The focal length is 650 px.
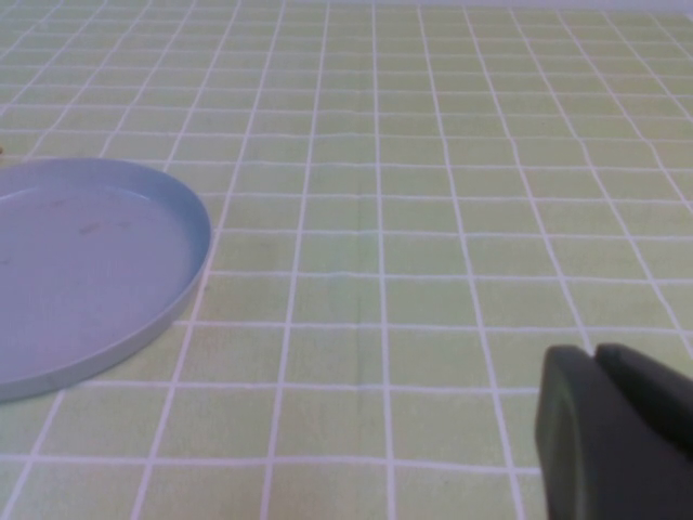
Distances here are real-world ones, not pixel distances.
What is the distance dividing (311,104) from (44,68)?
276mm

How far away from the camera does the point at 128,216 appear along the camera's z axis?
0.441 meters

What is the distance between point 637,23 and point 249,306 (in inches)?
25.80

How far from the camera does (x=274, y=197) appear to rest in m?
0.464

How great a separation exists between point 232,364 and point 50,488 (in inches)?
3.85

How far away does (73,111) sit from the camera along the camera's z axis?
573mm

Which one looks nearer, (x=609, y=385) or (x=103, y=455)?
(x=609, y=385)

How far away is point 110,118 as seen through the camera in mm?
562

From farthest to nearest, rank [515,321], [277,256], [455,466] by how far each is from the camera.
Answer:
[277,256], [515,321], [455,466]

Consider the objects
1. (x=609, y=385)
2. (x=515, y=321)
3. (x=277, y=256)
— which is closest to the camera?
(x=609, y=385)

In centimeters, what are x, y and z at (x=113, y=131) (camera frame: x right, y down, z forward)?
(-19.0, -11.7, 54.3)

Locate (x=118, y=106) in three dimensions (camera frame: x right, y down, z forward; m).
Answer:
(-0.199, -0.148, 0.583)

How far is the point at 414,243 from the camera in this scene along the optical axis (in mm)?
422

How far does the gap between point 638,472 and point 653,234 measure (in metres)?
0.399

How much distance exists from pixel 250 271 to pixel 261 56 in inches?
14.31

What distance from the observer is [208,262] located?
1.327 feet

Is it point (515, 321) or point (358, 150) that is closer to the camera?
point (515, 321)

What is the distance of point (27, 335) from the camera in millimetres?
349

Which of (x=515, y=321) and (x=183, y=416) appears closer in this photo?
(x=183, y=416)

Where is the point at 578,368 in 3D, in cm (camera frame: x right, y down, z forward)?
(3.7, 1.5, 10.4)

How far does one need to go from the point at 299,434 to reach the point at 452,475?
0.230 feet

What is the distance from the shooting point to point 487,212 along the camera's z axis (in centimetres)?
45.1

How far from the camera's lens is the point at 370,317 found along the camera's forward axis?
365mm
